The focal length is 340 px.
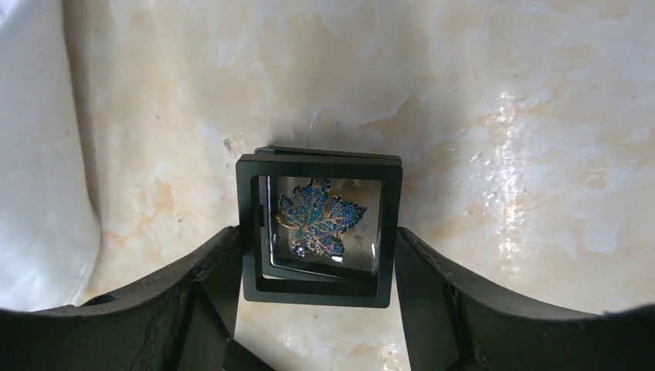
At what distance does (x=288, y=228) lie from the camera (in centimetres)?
16.1

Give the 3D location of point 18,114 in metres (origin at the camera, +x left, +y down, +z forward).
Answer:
(0.139, -0.033, 0.148)

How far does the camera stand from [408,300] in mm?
118

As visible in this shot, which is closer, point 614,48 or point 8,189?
point 614,48

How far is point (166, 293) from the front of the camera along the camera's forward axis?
76mm

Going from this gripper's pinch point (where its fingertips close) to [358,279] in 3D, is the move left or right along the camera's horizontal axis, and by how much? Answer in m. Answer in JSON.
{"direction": "right", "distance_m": 0.019}

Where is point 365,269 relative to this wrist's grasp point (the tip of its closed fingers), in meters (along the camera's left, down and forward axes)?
(-0.023, 0.020, 0.017)

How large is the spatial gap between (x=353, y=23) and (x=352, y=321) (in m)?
0.152

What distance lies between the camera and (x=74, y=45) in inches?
7.23

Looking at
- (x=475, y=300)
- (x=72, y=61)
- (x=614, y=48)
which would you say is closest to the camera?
(x=475, y=300)

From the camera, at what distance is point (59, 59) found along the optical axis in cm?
16.4

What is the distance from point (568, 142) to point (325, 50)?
109mm

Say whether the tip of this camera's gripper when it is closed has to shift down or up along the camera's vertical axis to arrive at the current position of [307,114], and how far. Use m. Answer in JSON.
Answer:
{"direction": "up", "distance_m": 0.056}

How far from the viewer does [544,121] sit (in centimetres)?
13.4

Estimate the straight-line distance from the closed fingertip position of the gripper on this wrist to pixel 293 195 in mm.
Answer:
21

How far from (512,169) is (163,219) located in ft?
0.628

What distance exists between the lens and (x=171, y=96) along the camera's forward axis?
0.177 metres

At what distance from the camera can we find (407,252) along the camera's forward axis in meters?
0.119

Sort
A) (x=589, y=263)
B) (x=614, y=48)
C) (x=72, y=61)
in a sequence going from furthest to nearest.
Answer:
(x=72, y=61) > (x=589, y=263) > (x=614, y=48)

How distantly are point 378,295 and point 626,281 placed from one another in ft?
0.351

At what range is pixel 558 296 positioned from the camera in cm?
15.3

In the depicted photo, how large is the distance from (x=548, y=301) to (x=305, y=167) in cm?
13.0

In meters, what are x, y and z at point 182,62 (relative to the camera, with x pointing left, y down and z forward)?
(0.074, -0.064, 0.169)

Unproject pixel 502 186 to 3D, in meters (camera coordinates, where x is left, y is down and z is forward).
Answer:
(-0.077, 0.000, 0.146)

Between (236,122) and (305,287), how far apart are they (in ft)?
0.293

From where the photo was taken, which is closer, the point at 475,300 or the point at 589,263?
the point at 475,300

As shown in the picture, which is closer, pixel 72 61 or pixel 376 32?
pixel 376 32
